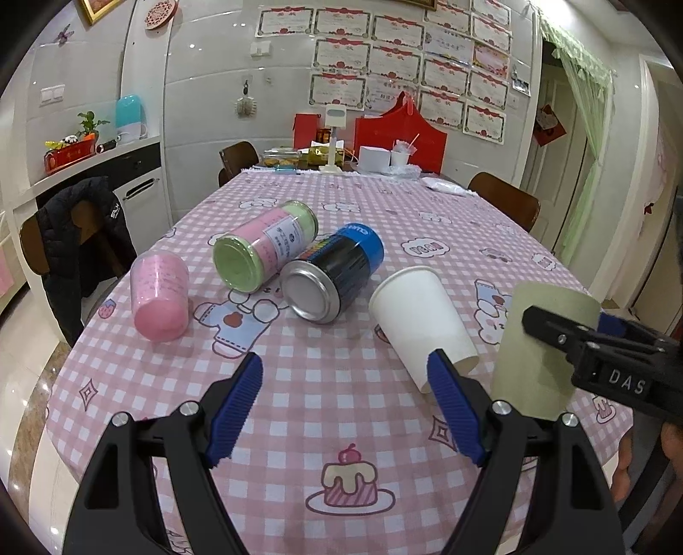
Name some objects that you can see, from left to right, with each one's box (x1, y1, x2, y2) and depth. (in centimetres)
- pink plastic cup: [130, 251, 189, 342], 19.5 cm
- brown wooden chair: [219, 141, 259, 187], 87.3 cm
- black and blue can: [280, 223, 384, 323], 21.6 cm
- red box: [293, 114, 321, 149], 100.7 cm
- red box: [354, 91, 447, 174], 96.8 cm
- white paper cup: [369, 266, 479, 393], 19.9 cm
- white paper cup: [391, 150, 410, 166], 90.0 cm
- brown wooden chair: [469, 172, 540, 232], 77.0 cm

